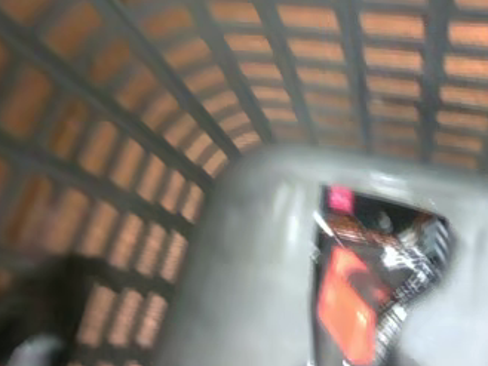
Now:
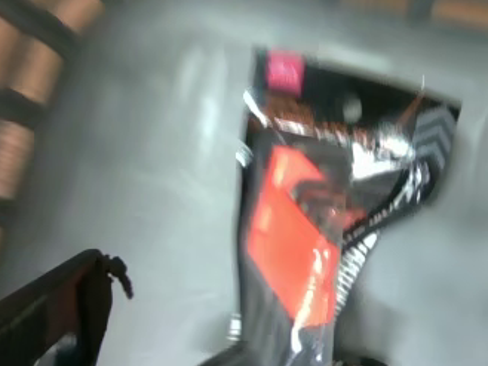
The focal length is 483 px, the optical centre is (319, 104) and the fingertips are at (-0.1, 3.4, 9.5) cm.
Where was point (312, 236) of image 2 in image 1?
[359, 306]
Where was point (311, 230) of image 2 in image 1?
[359, 303]
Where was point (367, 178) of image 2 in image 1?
[393, 268]
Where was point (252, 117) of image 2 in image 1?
[320, 229]
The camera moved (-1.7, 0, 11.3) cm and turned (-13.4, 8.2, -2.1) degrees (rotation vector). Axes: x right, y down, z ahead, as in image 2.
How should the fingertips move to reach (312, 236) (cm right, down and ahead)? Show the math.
Match in image 1: (359, 306)
Lens distortion: small
Corrected for the turn = (359, 306) rotated by (13.4, -8.2, 2.1) degrees = (284, 183)
Disparity in y = 183 - 236 = -53 px
Pixels from centre = 183 - 104 = 79 px
Depth = (focal length · move down - pixels from centre · move ahead) / disparity = (483 · 0 - 79 · 11.3) / (-53) = (0 - 892.7) / (-53) = -892.7 / (-53) = 16.8 cm
Right of the camera = (x - centre x) · depth / focal length = (312 - 319) · 16.8 / 483 = -0.2 cm
Down from the camera = (y - centre y) · depth / focal length = (236 - 104) · 16.8 / 483 = 4.6 cm
Offset = (right, down, depth) - fingertips = (-0.2, 4.6, 16.8) - (-0.1, 3.4, 9.5) = (-0.1, 1.2, 7.3) cm
Between the fingers? no
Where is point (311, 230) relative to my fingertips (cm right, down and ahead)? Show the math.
Match in image 1: (359, 303)
Lens distortion: small
Corrected for the turn = (359, 303) rotated by (13.4, -8.2, 2.1) degrees = (284, 180)
Disparity in y = 180 - 230 = -50 px
Pixels from centre = 180 - 104 = 76 px
Depth = (focal length · move down - pixels from centre · move ahead) / disparity = (483 · 0 - 76 · 11.3) / (-50) = (0 - 858.8) / (-50) = -858.8 / (-50) = 17.2 cm
Right of the camera = (x - centre x) · depth / focal length = (311 - 319) · 17.2 / 483 = -0.3 cm
Down from the camera = (y - centre y) · depth / focal length = (230 - 104) · 17.2 / 483 = 4.5 cm
Offset = (right, down, depth) - fingertips = (-0.3, 4.5, 17.2) - (-0.1, 3.4, 9.5) = (-0.2, 1.1, 7.7) cm
Between the fingers? no
